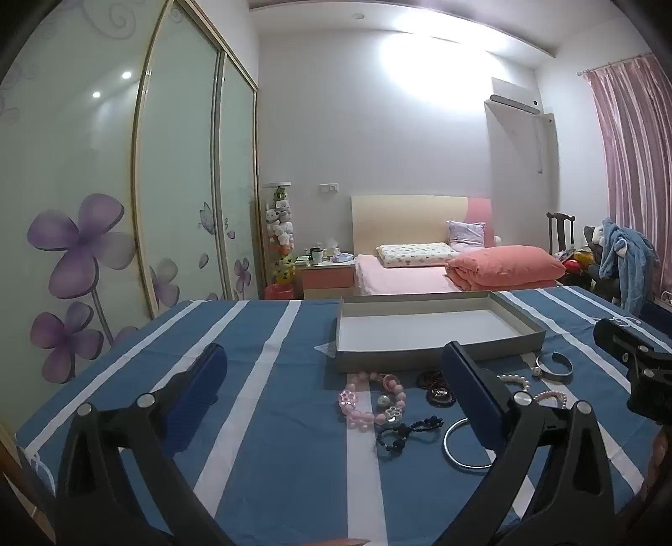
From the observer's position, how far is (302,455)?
192 millimetres

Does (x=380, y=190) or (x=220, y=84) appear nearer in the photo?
(x=220, y=84)

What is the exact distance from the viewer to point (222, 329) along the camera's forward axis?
0.445 metres

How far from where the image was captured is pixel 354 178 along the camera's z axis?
230.1 centimetres

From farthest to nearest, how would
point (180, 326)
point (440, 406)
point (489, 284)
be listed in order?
point (489, 284) > point (180, 326) > point (440, 406)

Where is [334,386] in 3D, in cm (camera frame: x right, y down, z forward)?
(-0.1, 13.7, 29.3)

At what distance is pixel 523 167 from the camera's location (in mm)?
2203

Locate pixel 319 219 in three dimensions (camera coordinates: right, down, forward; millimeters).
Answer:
(-147, -512, 2391)

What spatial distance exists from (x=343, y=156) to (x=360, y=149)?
0.584ft

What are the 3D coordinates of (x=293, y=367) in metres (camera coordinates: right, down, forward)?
(-0.057, 0.128, 0.333)

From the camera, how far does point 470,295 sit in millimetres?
489

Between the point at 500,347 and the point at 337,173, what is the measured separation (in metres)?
2.263

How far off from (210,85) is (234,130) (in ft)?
1.613

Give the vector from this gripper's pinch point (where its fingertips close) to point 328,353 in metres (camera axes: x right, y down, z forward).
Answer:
(-0.010, 0.082, 0.238)

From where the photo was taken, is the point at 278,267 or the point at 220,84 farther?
the point at 278,267

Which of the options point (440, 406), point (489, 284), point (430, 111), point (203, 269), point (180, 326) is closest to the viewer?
point (440, 406)

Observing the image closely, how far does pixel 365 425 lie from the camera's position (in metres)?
0.228

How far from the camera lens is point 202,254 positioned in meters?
1.363

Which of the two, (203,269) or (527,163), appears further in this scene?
(527,163)

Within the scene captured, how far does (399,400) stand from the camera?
0.831ft

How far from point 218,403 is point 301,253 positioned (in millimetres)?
2244

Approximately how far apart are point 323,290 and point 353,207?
2.635 ft

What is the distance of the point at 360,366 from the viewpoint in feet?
1.021

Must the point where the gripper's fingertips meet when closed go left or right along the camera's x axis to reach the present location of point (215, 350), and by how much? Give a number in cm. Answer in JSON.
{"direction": "left", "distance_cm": 4.8}

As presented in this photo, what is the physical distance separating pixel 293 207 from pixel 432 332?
85.25 inches

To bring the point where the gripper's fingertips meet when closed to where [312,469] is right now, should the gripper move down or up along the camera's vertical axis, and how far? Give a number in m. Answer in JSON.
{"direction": "down", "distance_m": 0.135}

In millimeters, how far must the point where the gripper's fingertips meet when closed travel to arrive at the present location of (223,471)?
176
